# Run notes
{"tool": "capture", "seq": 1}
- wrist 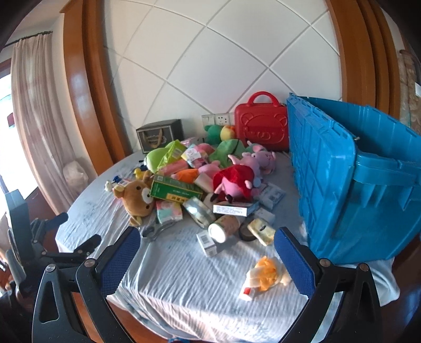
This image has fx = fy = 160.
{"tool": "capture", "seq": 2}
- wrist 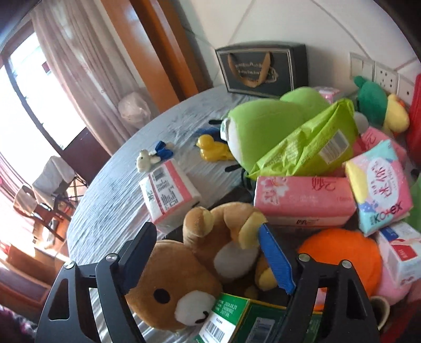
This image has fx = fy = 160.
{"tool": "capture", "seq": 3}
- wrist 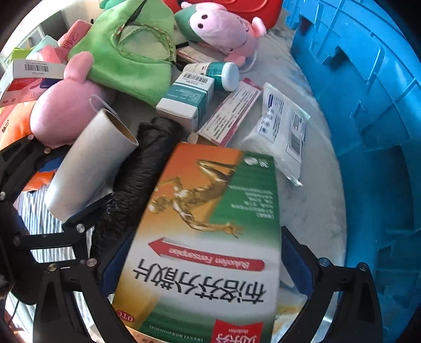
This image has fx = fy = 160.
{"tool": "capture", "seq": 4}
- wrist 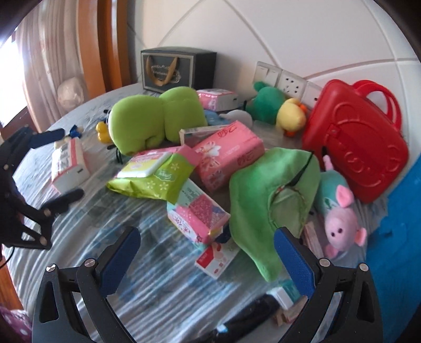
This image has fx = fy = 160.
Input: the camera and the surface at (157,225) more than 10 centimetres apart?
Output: Yes.
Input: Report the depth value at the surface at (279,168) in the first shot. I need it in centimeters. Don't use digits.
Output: Sixty-three centimetres.
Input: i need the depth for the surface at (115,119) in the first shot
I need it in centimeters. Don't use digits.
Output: Ninety-five centimetres.
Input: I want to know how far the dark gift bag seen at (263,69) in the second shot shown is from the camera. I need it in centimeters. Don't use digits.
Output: Thirty-five centimetres.
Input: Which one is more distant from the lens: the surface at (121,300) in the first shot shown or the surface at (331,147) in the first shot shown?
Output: The surface at (121,300) in the first shot shown.
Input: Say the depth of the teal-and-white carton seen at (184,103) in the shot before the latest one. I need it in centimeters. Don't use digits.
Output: Twelve centimetres.
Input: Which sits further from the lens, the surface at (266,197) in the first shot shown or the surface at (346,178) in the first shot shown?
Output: The surface at (266,197) in the first shot shown.
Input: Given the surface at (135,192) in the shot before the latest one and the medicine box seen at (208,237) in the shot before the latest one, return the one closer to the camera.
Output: The medicine box seen at (208,237) in the shot before the latest one.
